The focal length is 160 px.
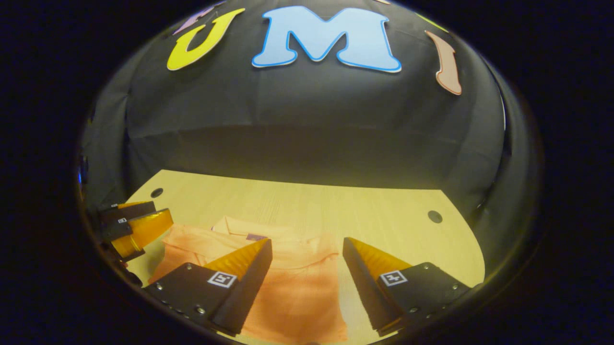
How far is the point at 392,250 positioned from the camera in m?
0.23

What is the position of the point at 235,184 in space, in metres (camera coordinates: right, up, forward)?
(-0.200, -0.024, 0.393)

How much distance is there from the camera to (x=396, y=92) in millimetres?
270

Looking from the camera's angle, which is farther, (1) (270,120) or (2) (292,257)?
(1) (270,120)

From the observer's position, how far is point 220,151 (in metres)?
0.37

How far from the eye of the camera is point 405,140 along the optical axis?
1.104 feet

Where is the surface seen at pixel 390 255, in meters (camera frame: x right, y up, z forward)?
(0.066, -0.072, 0.095)

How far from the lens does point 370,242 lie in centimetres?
25.3

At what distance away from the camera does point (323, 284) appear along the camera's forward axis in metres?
0.17

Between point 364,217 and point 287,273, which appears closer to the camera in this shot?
point 287,273

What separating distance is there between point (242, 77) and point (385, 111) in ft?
1.18

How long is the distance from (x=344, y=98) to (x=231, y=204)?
37.6 cm

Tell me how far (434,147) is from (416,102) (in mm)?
166

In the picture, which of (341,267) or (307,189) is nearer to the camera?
(341,267)

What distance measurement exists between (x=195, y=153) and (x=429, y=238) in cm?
68.4

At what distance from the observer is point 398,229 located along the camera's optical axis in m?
0.28

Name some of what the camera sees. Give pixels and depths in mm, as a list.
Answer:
- shirt (297,283): 173 mm
- table (360,210): 334 mm
- collar (239,224): 260 mm

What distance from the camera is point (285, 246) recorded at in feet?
0.76
